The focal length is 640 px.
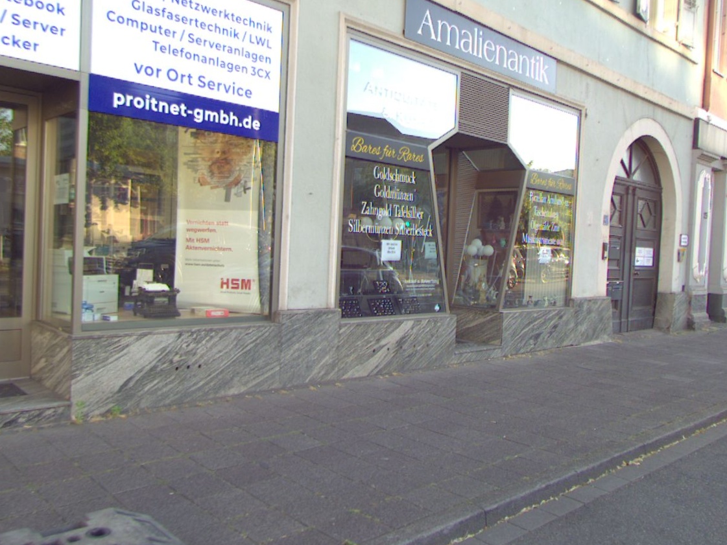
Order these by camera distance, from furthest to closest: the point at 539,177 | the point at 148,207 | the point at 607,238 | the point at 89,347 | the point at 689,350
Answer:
1. the point at 607,238
2. the point at 689,350
3. the point at 539,177
4. the point at 148,207
5. the point at 89,347

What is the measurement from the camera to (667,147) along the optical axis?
11.7 metres

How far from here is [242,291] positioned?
575 cm

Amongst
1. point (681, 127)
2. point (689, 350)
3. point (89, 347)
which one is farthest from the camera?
point (681, 127)

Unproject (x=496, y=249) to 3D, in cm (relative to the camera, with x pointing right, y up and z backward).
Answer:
(215, 37, -1076)

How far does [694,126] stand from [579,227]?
14.9 ft

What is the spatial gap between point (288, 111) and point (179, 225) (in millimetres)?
1416

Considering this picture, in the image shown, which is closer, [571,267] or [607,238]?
[571,267]

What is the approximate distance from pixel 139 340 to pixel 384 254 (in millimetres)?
2830

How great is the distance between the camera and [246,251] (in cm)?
577

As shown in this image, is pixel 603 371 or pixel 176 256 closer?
pixel 176 256

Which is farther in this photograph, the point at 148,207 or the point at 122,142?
the point at 122,142

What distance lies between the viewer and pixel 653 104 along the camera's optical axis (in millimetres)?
10999

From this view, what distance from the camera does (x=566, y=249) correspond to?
9580 millimetres

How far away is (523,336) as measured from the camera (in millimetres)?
8419

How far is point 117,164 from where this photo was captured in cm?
687

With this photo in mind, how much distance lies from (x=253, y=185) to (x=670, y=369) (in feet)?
17.6

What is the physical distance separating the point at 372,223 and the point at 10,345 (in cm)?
345

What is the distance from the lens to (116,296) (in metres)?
5.29

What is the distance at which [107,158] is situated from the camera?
23.0 feet

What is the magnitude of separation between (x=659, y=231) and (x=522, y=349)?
5.28 metres

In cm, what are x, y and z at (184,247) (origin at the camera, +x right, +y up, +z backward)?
(-166, 22, -585)

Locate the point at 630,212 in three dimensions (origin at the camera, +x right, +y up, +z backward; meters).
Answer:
(4.45, 0.98, -11.20)
